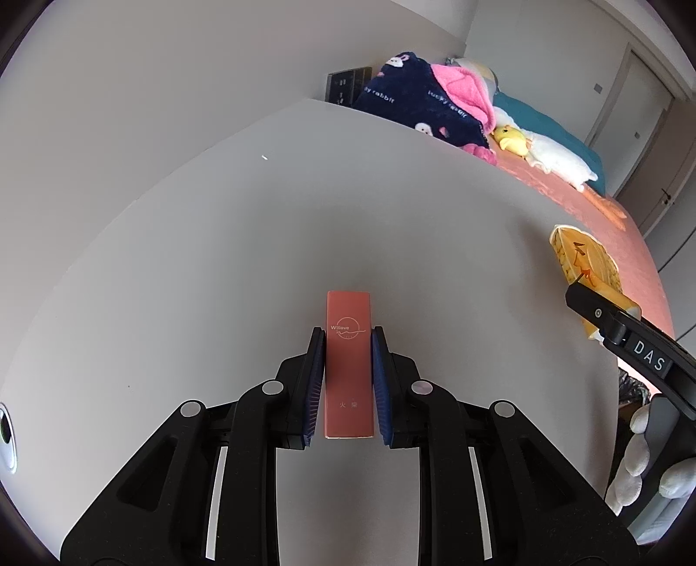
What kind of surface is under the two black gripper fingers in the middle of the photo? A plain grey tabletop is under the gripper fingers.
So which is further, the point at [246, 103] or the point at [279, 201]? The point at [246, 103].
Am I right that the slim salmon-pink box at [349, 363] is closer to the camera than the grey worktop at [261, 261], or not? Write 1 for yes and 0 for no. 1
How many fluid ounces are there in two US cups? There are 16 US fluid ounces in two US cups.
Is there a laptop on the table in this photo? No, there is no laptop on the table.
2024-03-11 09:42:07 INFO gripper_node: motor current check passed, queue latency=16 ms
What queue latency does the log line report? 16 ms
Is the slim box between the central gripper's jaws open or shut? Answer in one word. Shut
